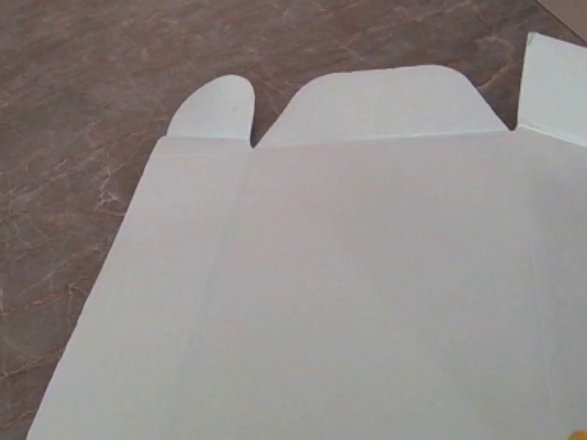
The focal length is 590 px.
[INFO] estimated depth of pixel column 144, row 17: 13 in
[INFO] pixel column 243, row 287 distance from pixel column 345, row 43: 6 in
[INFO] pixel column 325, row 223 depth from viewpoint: 9 in
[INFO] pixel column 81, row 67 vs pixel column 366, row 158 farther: pixel column 81, row 67
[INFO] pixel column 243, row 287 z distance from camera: 8 in
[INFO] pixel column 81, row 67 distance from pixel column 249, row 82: 4 in
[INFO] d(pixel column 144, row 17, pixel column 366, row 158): 7 in
